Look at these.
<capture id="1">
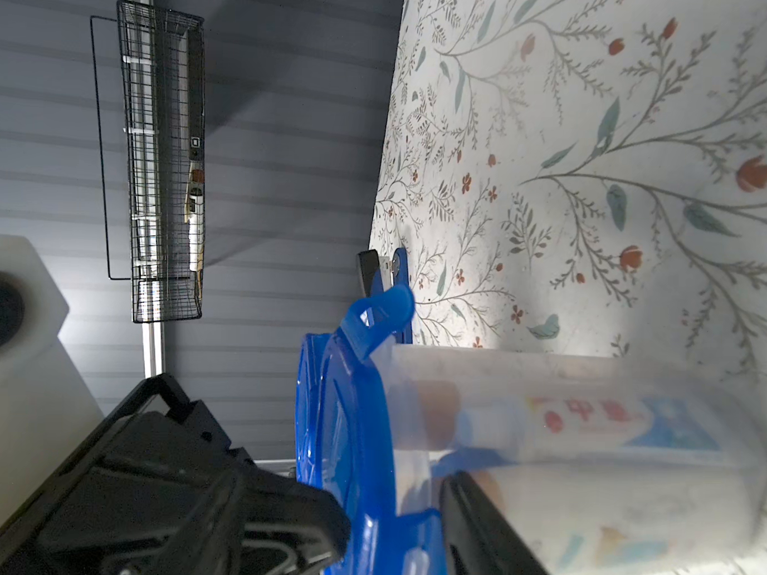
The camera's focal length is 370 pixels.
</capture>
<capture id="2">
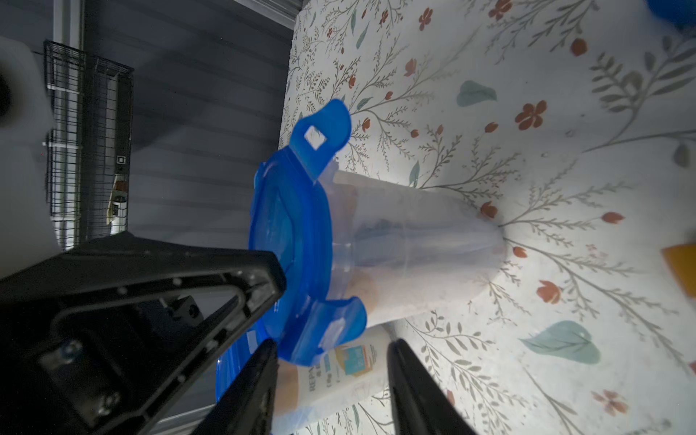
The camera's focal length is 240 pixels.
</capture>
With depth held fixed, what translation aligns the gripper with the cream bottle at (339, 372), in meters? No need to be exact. right 0.00 meters, down 0.10 meters
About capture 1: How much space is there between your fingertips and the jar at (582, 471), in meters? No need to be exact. around 0.07 meters
